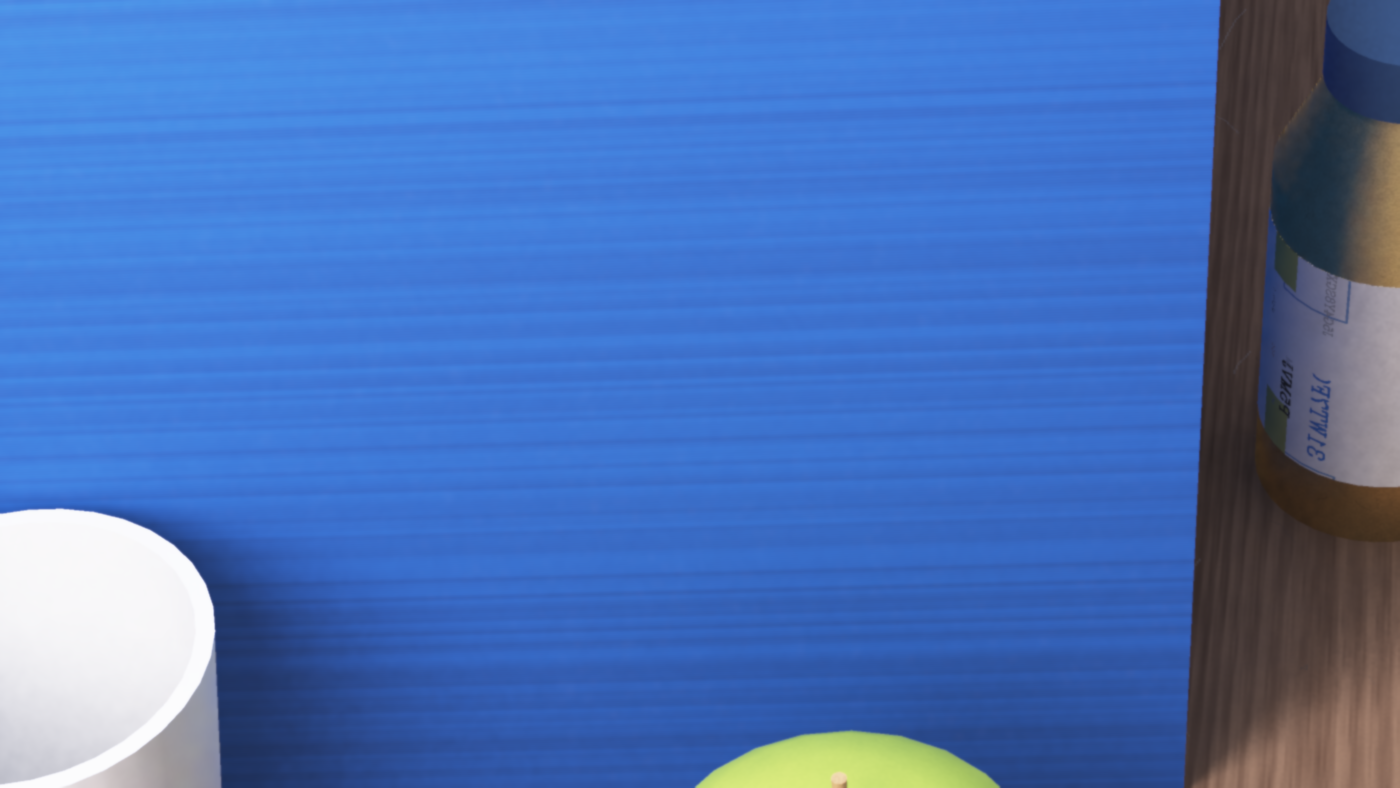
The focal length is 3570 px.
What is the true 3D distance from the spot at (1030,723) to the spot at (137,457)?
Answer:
around 0.167 metres
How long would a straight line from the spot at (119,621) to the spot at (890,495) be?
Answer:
around 0.135 metres
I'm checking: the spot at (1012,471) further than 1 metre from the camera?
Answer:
no
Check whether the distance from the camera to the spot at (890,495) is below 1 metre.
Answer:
yes
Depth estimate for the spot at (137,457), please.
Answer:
around 0.605 metres
